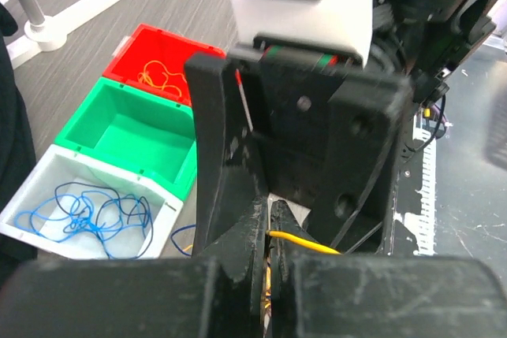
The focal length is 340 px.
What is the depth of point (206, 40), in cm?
65.2
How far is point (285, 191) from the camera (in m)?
0.195
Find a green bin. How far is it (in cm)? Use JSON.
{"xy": [129, 128], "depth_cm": 54.9}
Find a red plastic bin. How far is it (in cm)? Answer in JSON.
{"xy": [153, 45], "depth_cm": 56.9}
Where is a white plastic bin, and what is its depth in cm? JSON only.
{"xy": [65, 167], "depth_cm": 46.0}
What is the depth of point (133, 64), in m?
0.554
